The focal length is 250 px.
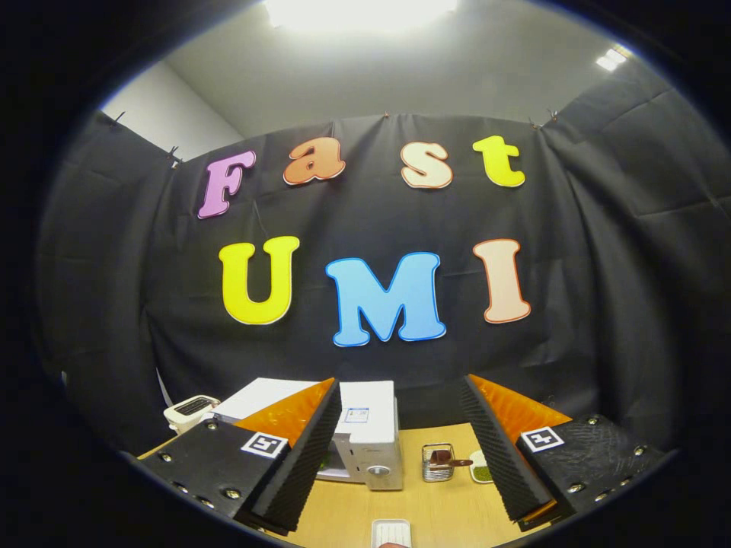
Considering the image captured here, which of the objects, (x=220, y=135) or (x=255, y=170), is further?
(x=220, y=135)

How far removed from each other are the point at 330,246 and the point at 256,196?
36.8 centimetres

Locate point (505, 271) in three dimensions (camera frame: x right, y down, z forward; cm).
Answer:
(42.9, -1.1, 65.8)

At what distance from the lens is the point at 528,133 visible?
733 millimetres

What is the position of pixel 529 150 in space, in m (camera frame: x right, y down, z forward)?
(0.661, -0.605, 0.716)

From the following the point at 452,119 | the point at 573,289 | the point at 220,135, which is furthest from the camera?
the point at 220,135

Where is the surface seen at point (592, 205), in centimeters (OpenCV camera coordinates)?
(78.3, -28.7, 53.5)

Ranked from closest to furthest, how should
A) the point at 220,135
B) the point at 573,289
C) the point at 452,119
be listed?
the point at 573,289
the point at 452,119
the point at 220,135

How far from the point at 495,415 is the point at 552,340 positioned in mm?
767

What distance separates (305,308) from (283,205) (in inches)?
15.35

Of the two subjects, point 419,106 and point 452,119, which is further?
point 419,106

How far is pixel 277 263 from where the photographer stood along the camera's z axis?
729 millimetres

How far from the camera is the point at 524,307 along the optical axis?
0.630 meters

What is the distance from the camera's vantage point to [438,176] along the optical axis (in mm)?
742

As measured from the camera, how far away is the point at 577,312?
0.567m

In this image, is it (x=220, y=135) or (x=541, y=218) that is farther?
(x=220, y=135)

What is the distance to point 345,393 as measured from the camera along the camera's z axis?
1.724 feet

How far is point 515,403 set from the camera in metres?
0.088

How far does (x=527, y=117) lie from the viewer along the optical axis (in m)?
0.753

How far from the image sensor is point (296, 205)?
0.753 meters

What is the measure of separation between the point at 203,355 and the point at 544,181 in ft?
4.807

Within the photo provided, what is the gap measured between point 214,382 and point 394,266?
0.795 metres

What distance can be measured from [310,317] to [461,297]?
1.477 feet
